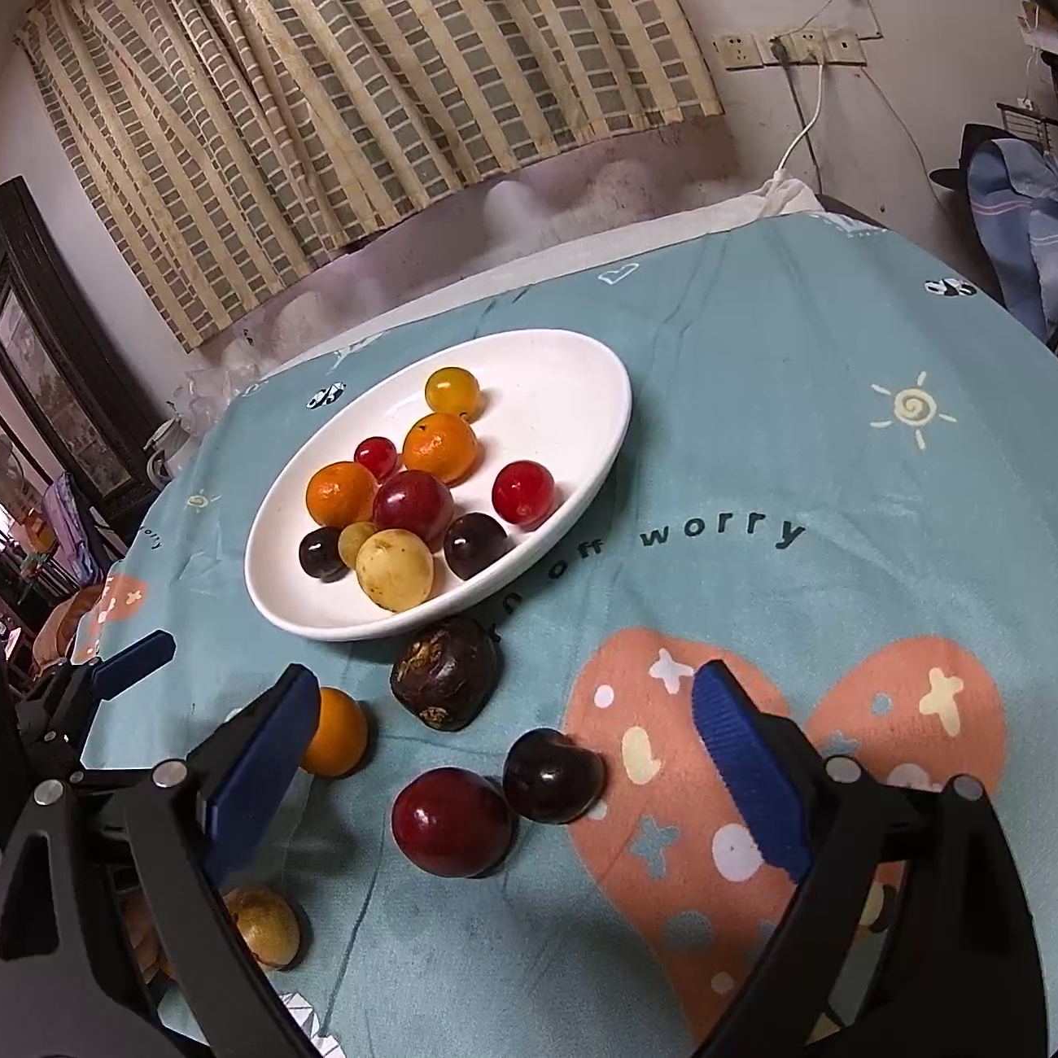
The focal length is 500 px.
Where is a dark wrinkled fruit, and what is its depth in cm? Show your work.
Position in the image: (445, 674)
Opposite edges: (416, 715), (482, 627)
Apparent size = √((482 − 416)² + (715 − 627)²) = 110 px
Physical size ≈ 4.4 cm
Depth = focal length × physical size / apparent size = 500 × 4.4 / 110 = 20.0 cm
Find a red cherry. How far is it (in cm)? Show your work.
Position in the image: (522, 487)
Opposite edges: (513, 523), (533, 461)
Apparent size = √((533 − 513)² + (523 − 461)²) = 65 px
Physical size ≈ 3.0 cm
Depth = focal length × physical size / apparent size = 500 × 3.0 / 65 = 23.1 cm
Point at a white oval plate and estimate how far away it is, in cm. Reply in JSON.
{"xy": [558, 398], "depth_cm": 30.2}
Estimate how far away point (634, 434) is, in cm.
25.9
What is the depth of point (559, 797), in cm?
13.8
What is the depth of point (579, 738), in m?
0.164
